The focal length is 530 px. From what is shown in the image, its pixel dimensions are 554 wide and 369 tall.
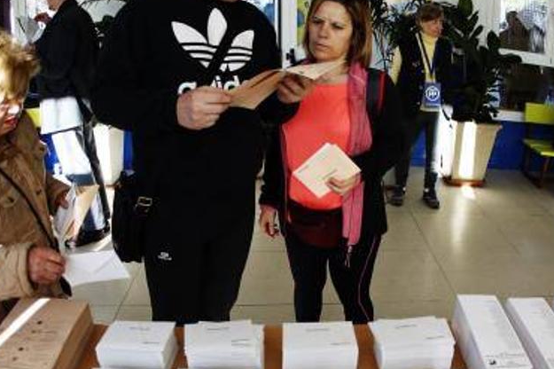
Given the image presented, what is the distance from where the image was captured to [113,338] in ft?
4.79

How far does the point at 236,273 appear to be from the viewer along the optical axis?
6.64 feet

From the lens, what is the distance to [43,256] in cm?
148

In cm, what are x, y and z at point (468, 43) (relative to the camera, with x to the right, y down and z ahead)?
(181, -129, 516)

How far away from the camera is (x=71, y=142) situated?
289 centimetres

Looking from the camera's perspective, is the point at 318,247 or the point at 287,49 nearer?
the point at 318,247

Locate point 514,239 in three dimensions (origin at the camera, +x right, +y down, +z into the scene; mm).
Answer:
(1991, 480, 4325)

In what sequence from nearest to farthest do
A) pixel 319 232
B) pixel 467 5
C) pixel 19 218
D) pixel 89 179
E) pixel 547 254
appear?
pixel 19 218 → pixel 319 232 → pixel 89 179 → pixel 547 254 → pixel 467 5

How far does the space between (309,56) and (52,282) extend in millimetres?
1233

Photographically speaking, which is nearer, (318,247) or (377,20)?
(318,247)

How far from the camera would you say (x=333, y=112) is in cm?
211

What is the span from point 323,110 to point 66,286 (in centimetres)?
122

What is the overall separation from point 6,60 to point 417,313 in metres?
2.66

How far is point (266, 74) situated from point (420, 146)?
4664 mm

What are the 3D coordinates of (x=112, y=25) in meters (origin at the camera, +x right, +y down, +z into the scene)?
(-0.55, -0.52, 1.87)

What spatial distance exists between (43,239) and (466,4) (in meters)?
4.60

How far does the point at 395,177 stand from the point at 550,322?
145 inches

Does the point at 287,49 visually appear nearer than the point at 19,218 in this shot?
No

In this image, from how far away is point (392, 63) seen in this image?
543cm

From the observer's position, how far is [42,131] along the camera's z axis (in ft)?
8.76

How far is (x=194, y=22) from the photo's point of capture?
6.02ft

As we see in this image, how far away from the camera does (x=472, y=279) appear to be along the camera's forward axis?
3.69 meters

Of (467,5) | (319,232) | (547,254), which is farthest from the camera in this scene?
(467,5)
